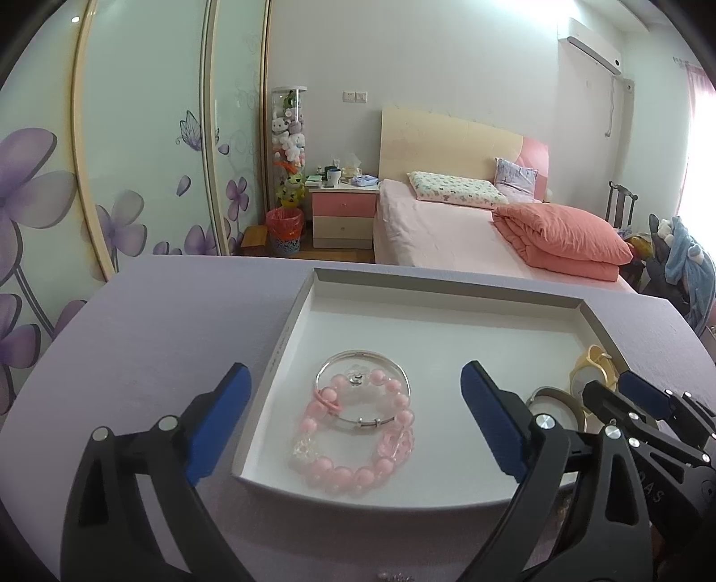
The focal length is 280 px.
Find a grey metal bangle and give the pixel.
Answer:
(555, 408)

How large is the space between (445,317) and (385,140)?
1.894 m

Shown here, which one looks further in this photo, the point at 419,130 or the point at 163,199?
the point at 419,130

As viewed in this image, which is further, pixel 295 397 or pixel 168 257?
pixel 168 257

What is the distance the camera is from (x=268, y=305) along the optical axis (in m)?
0.277

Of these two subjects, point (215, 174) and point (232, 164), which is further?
point (232, 164)

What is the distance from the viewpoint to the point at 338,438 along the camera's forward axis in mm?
162

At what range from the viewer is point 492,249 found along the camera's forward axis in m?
1.149

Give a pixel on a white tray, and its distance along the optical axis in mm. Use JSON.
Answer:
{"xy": [448, 305], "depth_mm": 275}

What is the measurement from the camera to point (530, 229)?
3.484 feet

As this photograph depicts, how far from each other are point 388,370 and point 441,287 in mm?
107

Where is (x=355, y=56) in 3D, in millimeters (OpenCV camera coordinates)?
(-7, -1719, 1458)

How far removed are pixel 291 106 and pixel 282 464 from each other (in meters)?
1.995

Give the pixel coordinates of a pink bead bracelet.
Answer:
(354, 452)

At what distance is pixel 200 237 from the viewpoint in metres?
1.184

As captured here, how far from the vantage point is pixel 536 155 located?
1748mm

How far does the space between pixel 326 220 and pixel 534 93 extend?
2115 millimetres

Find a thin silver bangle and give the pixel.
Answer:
[363, 387]

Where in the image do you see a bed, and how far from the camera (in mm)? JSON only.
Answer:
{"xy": [470, 228], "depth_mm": 1312}

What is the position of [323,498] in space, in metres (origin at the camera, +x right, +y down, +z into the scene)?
(-0.020, 0.120, 0.127)

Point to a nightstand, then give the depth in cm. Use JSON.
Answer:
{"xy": [343, 215], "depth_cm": 183.6}

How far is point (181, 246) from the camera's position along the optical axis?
3.366ft

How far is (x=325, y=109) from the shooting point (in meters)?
1.701
